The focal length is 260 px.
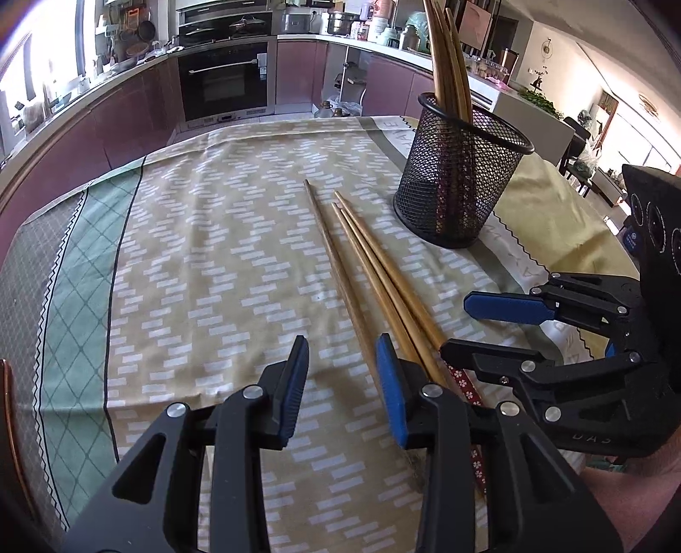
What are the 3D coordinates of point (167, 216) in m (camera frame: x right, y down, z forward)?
(-0.143, -0.049, 0.177)

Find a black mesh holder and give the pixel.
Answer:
[459, 169]

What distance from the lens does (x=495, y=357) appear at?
107 mm

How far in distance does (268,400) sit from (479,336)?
13.4cm

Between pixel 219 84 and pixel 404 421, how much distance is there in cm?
246.1

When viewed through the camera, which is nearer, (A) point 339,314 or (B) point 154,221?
(A) point 339,314

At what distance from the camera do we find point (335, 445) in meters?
0.106

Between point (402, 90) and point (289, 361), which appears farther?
point (402, 90)

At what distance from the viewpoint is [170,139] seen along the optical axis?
1564 mm

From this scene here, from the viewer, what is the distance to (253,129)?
259 mm

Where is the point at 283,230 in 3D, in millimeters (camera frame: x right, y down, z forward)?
(-42, -32, 182)

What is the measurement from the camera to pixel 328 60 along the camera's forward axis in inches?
58.90

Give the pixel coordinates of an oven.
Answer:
(221, 80)

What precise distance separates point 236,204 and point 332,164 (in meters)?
0.100

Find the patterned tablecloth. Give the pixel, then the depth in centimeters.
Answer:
[191,277], 14.8 centimeters

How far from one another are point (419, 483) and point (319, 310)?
4.40 inches

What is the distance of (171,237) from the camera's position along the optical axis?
0.165 metres

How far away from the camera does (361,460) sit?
0.338ft

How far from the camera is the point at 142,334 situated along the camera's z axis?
0.121 meters

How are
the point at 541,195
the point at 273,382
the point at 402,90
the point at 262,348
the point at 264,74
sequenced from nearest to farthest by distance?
the point at 273,382 < the point at 262,348 < the point at 541,195 < the point at 402,90 < the point at 264,74
